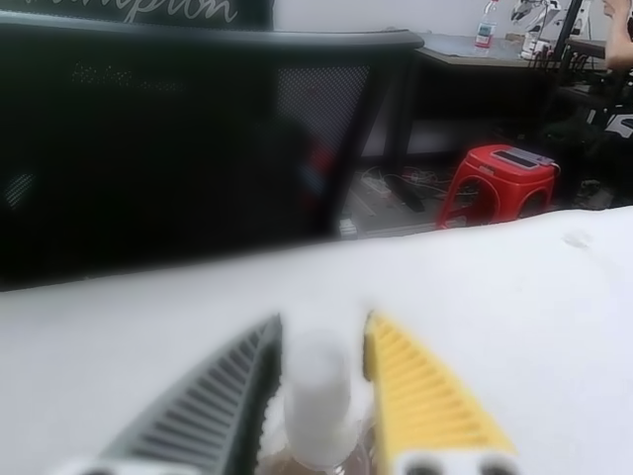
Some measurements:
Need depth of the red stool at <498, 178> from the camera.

1488 mm, roughly.

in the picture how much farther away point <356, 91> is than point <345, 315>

It's 134 mm farther away.

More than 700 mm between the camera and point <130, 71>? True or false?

False

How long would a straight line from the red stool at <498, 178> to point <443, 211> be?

That's roughly 308 mm.

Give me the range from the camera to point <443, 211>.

Its depth is about 1762 mm.

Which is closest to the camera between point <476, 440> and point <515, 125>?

Point <476, 440>, it seems.

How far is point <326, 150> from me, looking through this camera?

Its depth is about 550 mm.

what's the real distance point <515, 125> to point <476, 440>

That's roughly 2421 mm.

